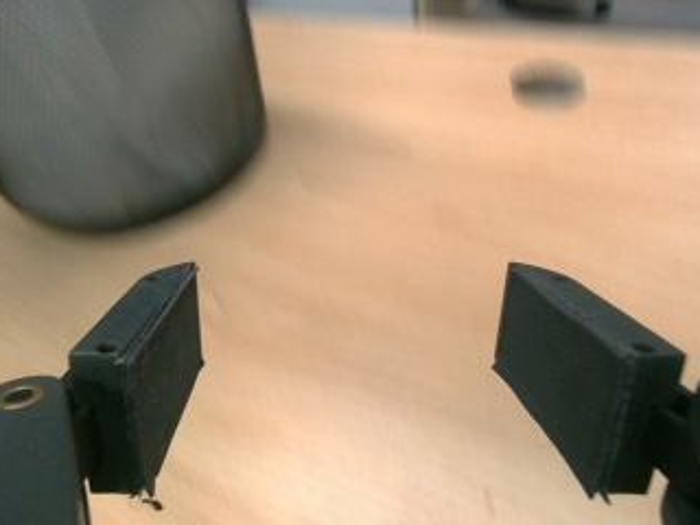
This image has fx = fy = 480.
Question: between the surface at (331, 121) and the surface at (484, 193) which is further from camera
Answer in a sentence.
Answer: The surface at (331, 121) is the more distant one.

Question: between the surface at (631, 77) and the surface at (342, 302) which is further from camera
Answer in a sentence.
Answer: The surface at (631, 77) is the more distant one.

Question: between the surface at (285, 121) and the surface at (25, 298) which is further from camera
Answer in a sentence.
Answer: The surface at (285, 121) is the more distant one.

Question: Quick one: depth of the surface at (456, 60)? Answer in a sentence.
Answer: The depth is 40.5 cm.

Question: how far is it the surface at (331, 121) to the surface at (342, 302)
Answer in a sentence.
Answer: The distance is about 17.5 cm.

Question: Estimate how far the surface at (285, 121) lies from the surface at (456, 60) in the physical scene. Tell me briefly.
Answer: approx 15.5 cm

